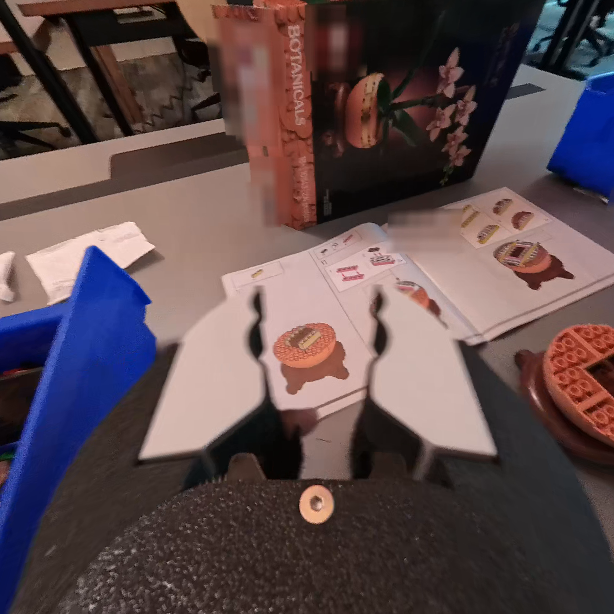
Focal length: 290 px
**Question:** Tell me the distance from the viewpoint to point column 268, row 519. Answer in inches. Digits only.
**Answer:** 1.9

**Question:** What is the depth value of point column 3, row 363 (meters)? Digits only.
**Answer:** 0.235

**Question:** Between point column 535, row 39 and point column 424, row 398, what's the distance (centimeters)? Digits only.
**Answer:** 489.3

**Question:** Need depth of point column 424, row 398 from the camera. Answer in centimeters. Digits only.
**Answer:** 7.1

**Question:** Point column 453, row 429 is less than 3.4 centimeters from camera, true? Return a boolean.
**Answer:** False

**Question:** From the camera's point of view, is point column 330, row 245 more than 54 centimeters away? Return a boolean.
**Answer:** False

